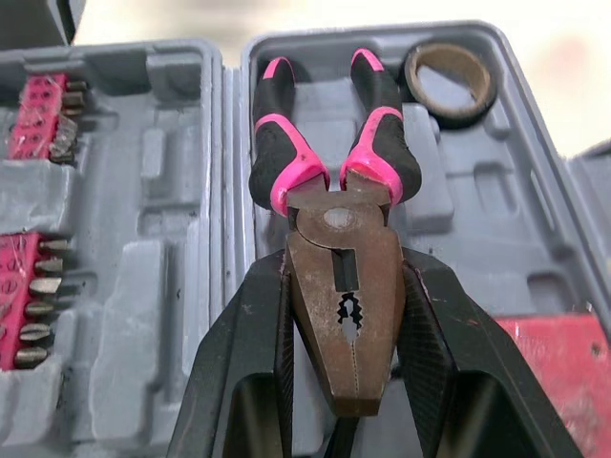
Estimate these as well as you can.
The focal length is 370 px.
the tool case at (143, 278) observed depth: 13.1cm
the point at (421, 331) observed depth: 6.9cm
the pink-handled pliers at (336, 250) observed depth: 8.1cm
the point at (130, 164) observed depth: 15.7cm
the point at (30, 231) observed depth: 13.5cm
the point at (458, 80) observed depth: 17.2cm
the point at (229, 249) depth (from camera): 13.2cm
dist the tool case at (143, 278) to the pink-handled pliers at (336, 250): 8.2cm
